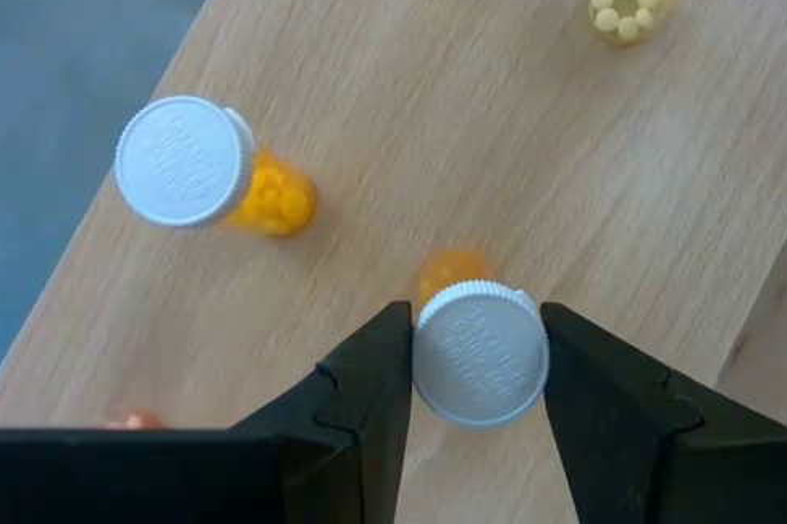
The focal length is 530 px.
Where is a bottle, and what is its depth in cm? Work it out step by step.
Position in the image: (197, 177)
Edges: (212, 222), (221, 109)
Apparent size = √((221 - 212)² + (222 - 109)²) = 113 px
True size ≈ 2.2 cm
Distance = focal length · true size / apparent size = 530 · 2.2 / 113 = 10.3 cm
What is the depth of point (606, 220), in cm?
15.5
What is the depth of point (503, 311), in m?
0.095
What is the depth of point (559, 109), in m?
0.158
